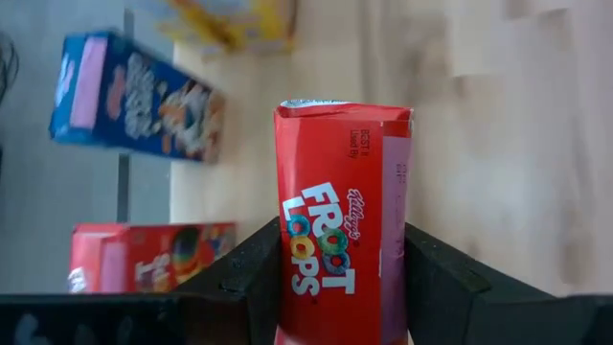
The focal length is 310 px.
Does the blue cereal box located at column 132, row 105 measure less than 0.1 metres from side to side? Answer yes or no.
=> yes
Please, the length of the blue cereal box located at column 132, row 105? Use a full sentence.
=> The longest visible dimension of the blue cereal box located at column 132, row 105 is 0.128 metres.
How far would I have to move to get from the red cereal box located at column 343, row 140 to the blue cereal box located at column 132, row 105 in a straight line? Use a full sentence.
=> Going straight from the red cereal box located at column 343, row 140 to the blue cereal box located at column 132, row 105 covers 0.183 metres.
